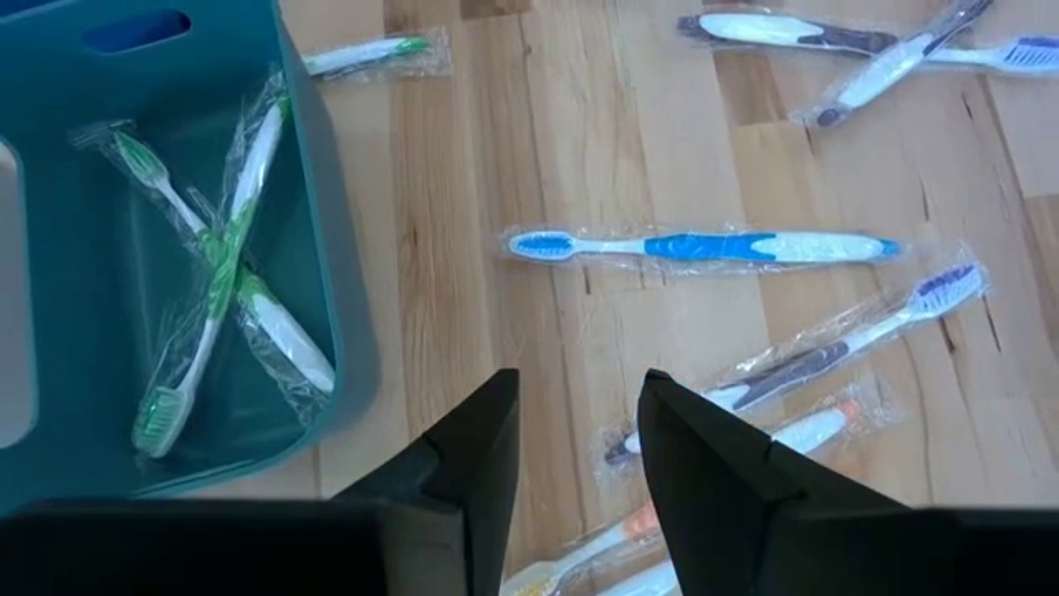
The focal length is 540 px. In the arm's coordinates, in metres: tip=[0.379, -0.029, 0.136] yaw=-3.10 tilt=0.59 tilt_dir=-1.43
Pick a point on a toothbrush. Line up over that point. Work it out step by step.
Toothbrush: pixel (550, 245)
Spot straight below the gripper: (573, 410)
Offset right in the image ≈ -0.010 m
Offset up in the image ≈ 0.076 m
Image right, in the arm's axes = (cos(yaw), sin(yaw)) = (cos(-3.10), sin(-3.10)) = (-0.999, -0.042)
Image up, in the arm's axes = (-sin(yaw), cos(yaw)) = (0.042, -0.999)
Move = offset right · image right + offset up · image up = -0.010 · (-0.999, -0.042) + 0.076 · (0.042, -0.999) = (0.013, -0.076) m
Target = tip + move = (0.379, -0.029) + (0.013, -0.076) = (0.392, -0.105) m
Length of the move = √(0.013² + (-0.076)²) = 0.077 m
Lined up before moving (within 0.02 m)? 0.077 ≥ 0.02, so no
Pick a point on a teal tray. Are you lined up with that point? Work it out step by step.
Teal tray: pixel (108, 267)
Spot straight below the gripper: (573, 410)
Offset right in the image ≈ -0.231 m
Offset up in the image ≈ 0.071 m
Image right, in the arm's axes = (cos(yaw), sin(yaw)) = (cos(-3.10), sin(-3.10)) = (-0.999, -0.042)
Image up, in the arm's axes = (-sin(yaw), cos(yaw)) = (0.042, -0.999)
Move = offset right · image right + offset up · image up = -0.231 · (-0.999, -0.042) + 0.071 · (0.042, -0.999) = (0.234, -0.061) m
Target = tip + move = (0.379, -0.029) + (0.234, -0.061) = (0.613, -0.090) m
Length of the move = √(0.234² + (-0.061)²) = 0.242 m
Lined up (within 0.02 m)? 0.242 ≥ 0.02, so no
